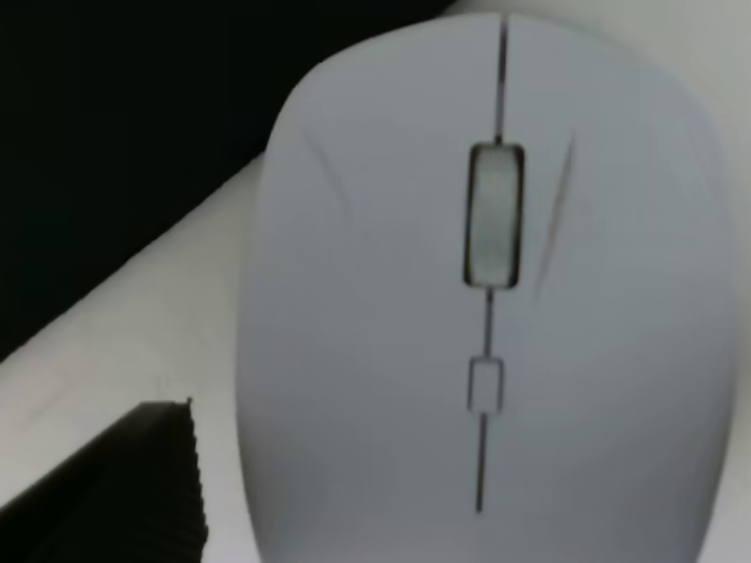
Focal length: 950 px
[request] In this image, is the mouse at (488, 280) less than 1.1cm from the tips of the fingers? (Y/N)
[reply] N
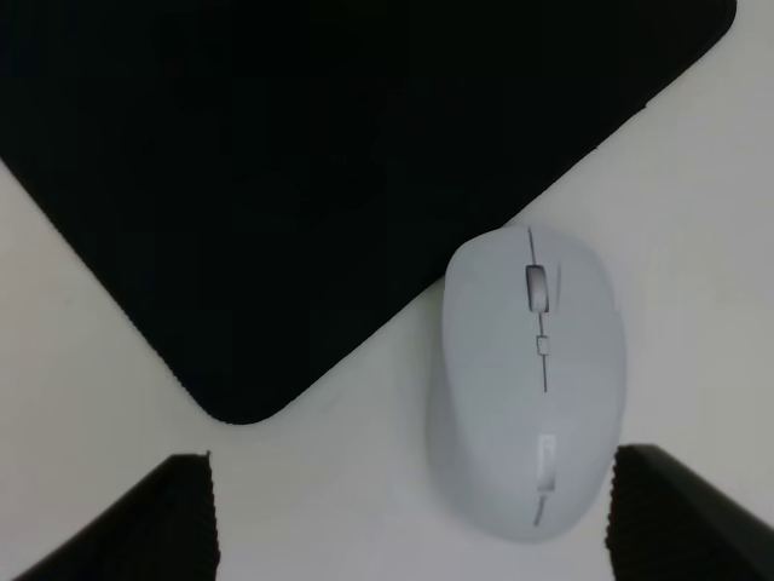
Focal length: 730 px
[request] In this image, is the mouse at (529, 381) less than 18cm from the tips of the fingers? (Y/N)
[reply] Y
